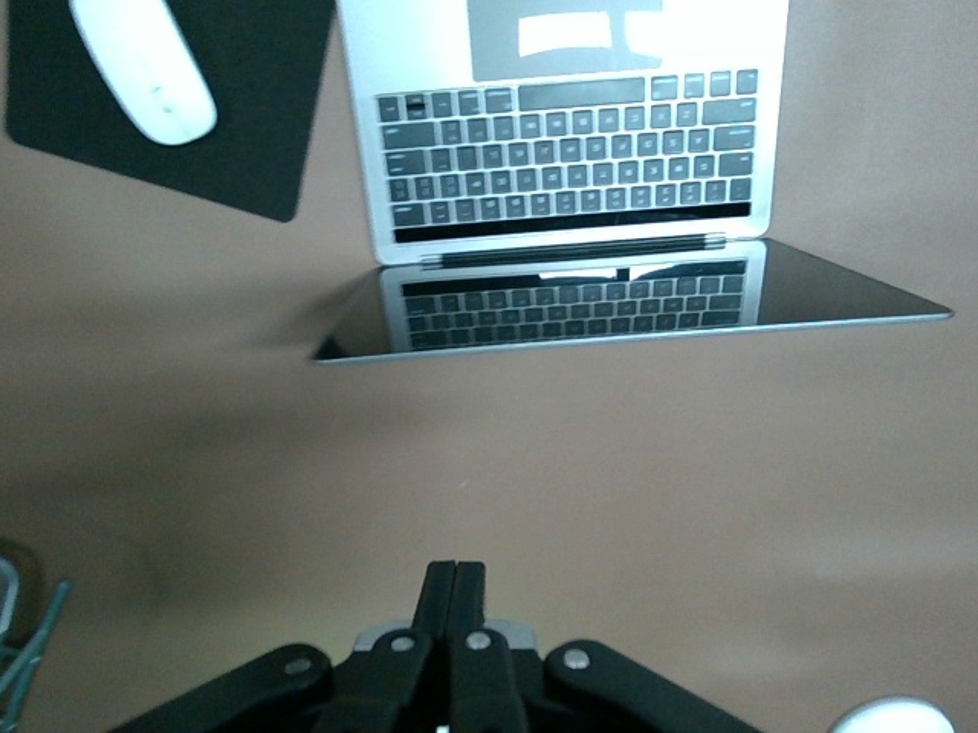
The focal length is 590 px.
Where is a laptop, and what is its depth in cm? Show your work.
Pixel: (569, 153)
Edge pixels: (364, 180), (772, 180)
Apparent span = 772 - 364 = 408 px
Real span ≈ 30.4 cm
Distance from the camera = focal length * real span / apparent span = 590 * 30.4 / 408 = 44.0 cm
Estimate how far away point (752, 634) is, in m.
0.603
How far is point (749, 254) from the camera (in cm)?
41.4
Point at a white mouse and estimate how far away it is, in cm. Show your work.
Pixel: (133, 38)
Edge pixels: (106, 83), (185, 43)
Apparent span = sqrt((185 - 106)^2 + (83 - 43)^2) = 89 px
Real span ≈ 5.9 cm
Distance from the camera = focal length * real span / apparent span = 590 * 5.9 / 89 = 39.1 cm
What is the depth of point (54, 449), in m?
0.509
